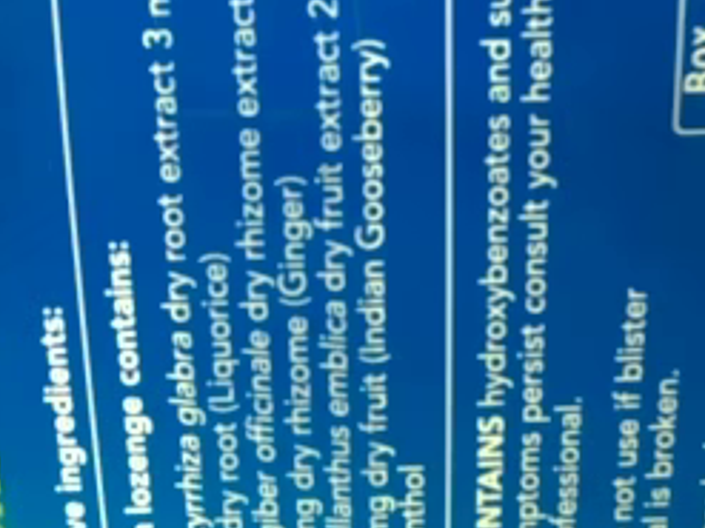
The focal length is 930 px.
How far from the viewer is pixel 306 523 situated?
0.065 meters

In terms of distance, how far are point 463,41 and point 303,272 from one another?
0.018 meters

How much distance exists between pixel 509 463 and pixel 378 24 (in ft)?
0.102

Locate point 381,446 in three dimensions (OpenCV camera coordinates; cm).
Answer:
(0.2, 1.3, 6.4)

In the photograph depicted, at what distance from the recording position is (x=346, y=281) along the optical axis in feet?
0.198

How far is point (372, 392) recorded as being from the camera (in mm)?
63

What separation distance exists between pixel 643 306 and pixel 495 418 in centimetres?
1.2

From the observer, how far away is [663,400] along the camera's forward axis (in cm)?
6.4

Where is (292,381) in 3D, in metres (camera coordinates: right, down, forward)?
(-0.004, 0.008, 0.062)

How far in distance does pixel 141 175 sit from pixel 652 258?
3.4cm

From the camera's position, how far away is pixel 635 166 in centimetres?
6.0

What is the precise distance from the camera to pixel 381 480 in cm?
6.4

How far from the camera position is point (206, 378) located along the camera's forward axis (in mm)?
62

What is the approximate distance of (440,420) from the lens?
6.3 cm

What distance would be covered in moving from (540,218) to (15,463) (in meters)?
0.039

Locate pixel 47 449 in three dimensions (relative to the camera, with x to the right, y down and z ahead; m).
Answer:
(-0.021, 0.013, 0.062)

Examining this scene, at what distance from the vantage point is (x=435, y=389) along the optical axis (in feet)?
0.206
